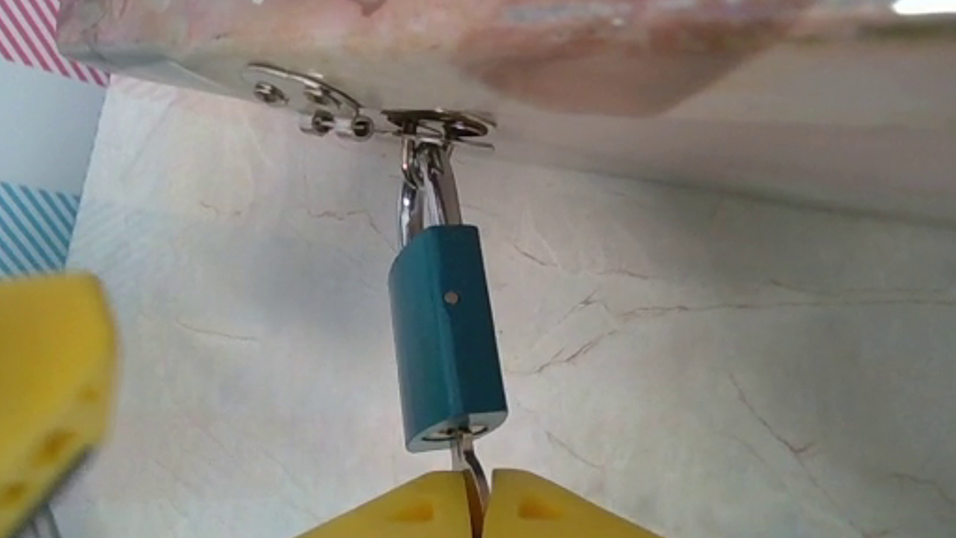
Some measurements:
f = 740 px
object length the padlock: 0.038 m
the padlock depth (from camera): 0.086 m
